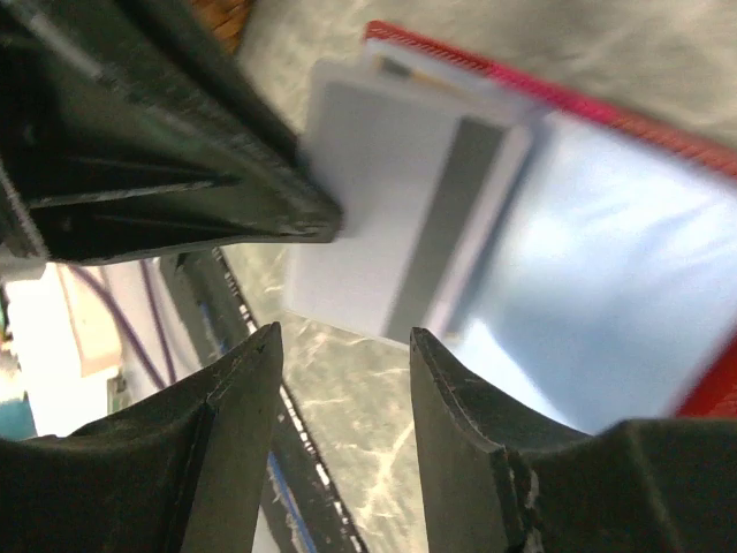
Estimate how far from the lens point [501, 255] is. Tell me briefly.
Looking through the camera, point [501, 255] is about 14.7 cm away.

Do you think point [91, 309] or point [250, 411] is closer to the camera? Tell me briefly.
In the depth comparison of point [91, 309] and point [250, 411], the closer one is point [250, 411].

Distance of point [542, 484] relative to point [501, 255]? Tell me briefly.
The Euclidean distance from point [501, 255] to point [542, 484] measures 10.7 cm.

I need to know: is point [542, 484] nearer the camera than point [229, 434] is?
yes

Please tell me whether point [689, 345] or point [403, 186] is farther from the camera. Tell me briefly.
Between point [689, 345] and point [403, 186], the more distant from the lens is point [403, 186].

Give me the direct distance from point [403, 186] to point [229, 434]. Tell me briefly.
The distance separating point [403, 186] and point [229, 434] is roughly 8.4 cm.

